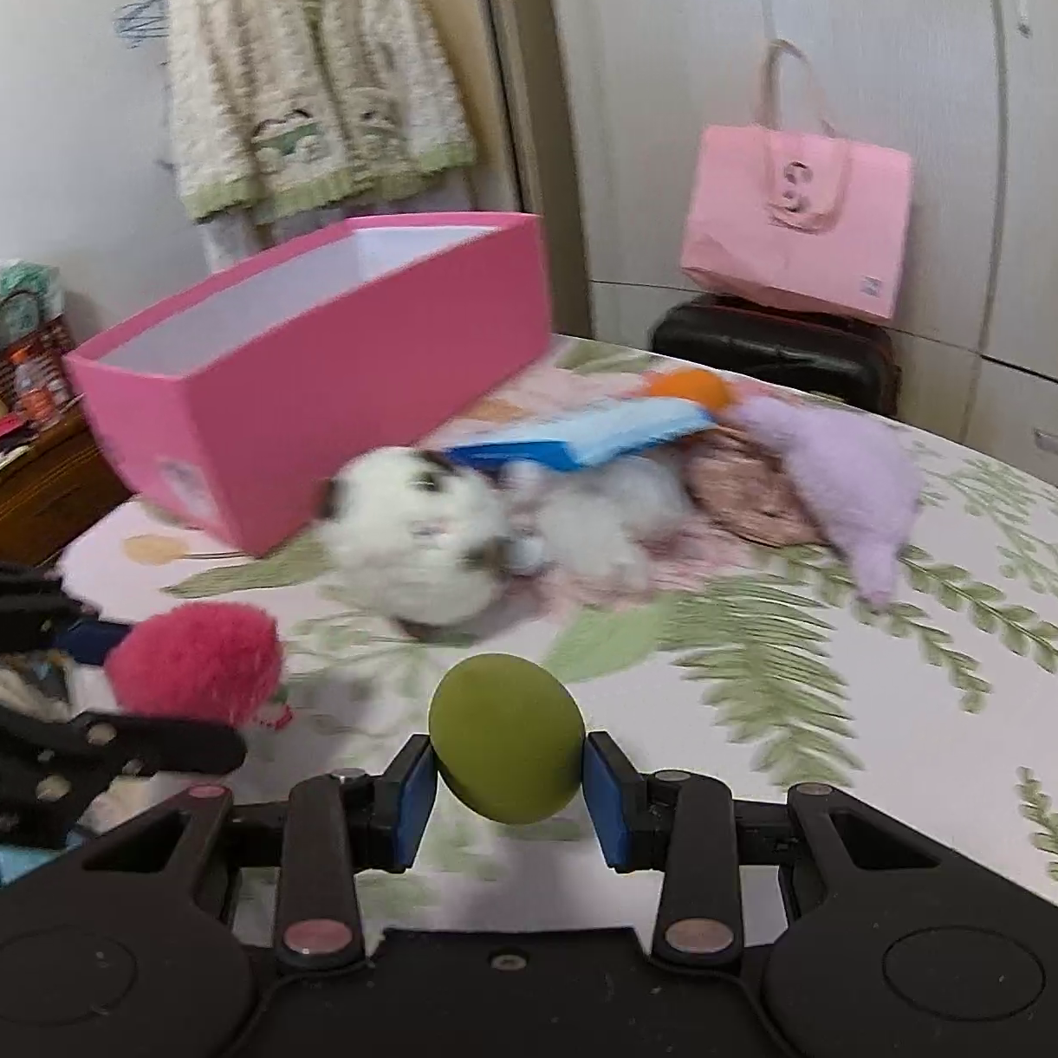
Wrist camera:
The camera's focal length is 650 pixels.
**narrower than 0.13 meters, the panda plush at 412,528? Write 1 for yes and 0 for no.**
1

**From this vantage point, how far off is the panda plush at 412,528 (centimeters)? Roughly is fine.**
approximately 23 centimeters

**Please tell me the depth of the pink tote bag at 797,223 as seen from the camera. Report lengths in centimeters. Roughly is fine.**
approximately 70 centimeters

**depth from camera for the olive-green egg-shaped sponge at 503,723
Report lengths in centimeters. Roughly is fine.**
approximately 14 centimeters

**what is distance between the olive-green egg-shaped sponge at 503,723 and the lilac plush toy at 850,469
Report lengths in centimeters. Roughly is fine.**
approximately 20 centimeters

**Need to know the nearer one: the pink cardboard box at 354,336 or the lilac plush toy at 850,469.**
the lilac plush toy

